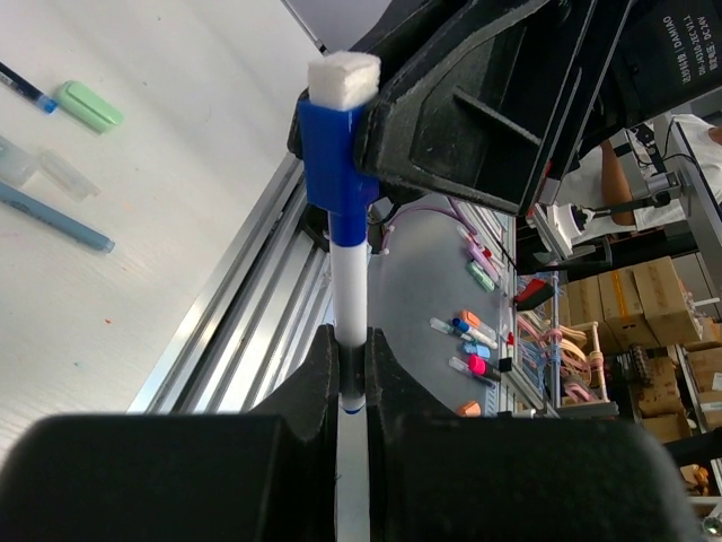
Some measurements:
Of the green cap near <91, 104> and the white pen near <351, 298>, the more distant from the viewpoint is the green cap.
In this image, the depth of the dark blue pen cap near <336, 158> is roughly 8.6 cm.
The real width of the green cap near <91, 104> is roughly 2.5 cm.
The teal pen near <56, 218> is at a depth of 30.6 cm.
